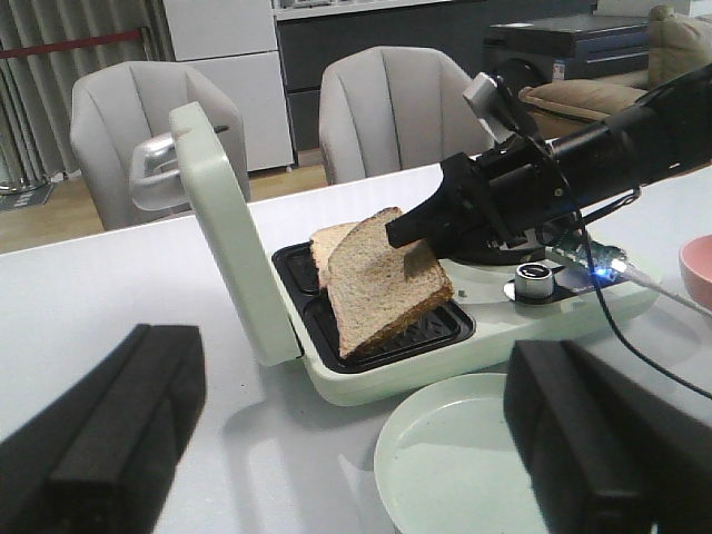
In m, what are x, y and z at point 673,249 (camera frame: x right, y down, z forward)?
(0.386, 0.009, 0.672)

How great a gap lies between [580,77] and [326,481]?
6.459 ft

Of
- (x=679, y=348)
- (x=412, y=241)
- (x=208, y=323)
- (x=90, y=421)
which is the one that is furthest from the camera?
(x=208, y=323)

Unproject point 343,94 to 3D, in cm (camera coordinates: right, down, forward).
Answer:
(-3.5, -37.6, 138.6)

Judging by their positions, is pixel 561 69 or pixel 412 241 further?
pixel 561 69

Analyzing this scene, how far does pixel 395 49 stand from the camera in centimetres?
145.9

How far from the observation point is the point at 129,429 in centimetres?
7.5

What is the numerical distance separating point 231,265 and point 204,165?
65 mm

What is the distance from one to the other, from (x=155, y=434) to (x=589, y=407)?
2.65 inches

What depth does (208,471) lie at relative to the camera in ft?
1.395

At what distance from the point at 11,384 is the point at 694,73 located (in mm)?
649

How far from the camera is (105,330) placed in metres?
0.621

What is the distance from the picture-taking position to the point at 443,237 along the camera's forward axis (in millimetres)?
449

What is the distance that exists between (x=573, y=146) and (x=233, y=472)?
35.3 centimetres

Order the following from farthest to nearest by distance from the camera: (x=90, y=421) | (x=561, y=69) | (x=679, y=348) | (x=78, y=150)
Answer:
(x=561, y=69) → (x=78, y=150) → (x=679, y=348) → (x=90, y=421)

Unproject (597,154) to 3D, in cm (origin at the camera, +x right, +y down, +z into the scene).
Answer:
(16.9, -6.2, 38.6)

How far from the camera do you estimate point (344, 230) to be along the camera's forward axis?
0.616 m

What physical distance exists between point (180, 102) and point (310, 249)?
4.024 feet

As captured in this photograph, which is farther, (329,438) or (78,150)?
(78,150)

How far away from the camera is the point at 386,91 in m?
1.452

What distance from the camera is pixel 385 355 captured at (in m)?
0.436

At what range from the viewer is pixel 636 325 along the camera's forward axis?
0.541 meters

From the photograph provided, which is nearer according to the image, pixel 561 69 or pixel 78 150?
pixel 78 150
